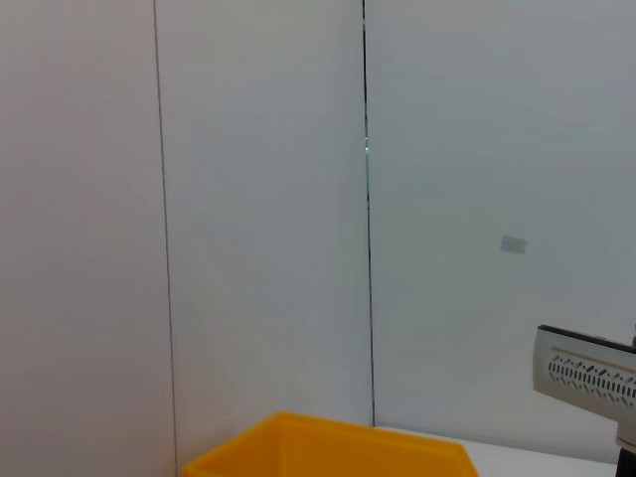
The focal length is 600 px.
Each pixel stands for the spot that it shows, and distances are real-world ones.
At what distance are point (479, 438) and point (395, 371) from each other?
0.140m

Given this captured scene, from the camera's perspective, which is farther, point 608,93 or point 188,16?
point 608,93

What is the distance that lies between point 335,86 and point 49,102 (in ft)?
1.430

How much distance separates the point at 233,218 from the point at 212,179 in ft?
0.156

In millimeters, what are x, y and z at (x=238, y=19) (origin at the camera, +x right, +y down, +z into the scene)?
(-72, -222, 610)

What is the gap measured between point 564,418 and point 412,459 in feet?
1.127

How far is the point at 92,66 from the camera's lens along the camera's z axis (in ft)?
1.491

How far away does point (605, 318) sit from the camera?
739mm

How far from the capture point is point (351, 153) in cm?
82.6

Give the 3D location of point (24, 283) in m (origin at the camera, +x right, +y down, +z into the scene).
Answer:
(-0.190, 0.028, 0.406)

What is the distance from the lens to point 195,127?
0.552 metres

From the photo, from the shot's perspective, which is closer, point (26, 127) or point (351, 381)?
point (26, 127)

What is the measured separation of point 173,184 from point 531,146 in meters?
0.468

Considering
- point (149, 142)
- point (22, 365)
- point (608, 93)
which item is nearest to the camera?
point (22, 365)

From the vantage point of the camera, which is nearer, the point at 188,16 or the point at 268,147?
the point at 188,16

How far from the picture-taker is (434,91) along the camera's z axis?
0.817 m

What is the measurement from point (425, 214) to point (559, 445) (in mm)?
339

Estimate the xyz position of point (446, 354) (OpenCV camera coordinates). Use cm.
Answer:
(18.5, 15.5, 82.9)

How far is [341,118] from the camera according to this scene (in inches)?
31.52

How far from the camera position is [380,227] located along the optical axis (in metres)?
0.862

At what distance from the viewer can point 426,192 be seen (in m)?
0.829

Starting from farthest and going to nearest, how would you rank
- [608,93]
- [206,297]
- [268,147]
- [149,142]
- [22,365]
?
[608,93]
[268,147]
[206,297]
[149,142]
[22,365]

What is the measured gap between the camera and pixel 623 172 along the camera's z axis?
2.367 feet
